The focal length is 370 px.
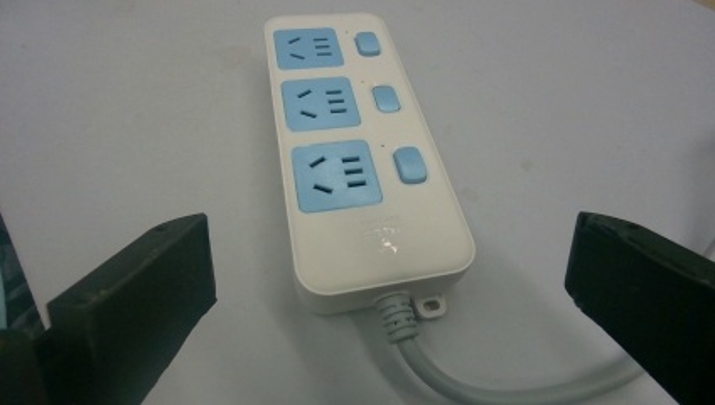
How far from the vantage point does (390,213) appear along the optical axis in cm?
14.6

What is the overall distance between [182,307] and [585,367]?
0.16 meters

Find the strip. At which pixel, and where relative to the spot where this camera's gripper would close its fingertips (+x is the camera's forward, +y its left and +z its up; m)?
(363, 152), offset (0.048, 0.006, 0.028)

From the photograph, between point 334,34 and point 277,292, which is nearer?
point 277,292

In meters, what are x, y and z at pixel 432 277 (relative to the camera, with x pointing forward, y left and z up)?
(0.134, -0.028, -0.028)

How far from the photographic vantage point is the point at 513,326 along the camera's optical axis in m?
0.16

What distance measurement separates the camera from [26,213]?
0.16 meters

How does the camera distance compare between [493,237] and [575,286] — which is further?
[493,237]

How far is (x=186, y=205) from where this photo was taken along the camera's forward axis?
0.17 metres

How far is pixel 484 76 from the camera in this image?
0.24m

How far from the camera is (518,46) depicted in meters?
0.26

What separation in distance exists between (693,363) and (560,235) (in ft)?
0.41

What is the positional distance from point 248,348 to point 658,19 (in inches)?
15.12

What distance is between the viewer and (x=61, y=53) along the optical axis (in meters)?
0.22

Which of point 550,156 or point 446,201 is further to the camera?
point 550,156

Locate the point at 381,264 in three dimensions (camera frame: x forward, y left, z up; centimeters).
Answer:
(13.4, -0.9, -2.3)

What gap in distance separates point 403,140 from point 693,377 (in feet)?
0.40

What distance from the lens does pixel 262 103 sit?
210mm
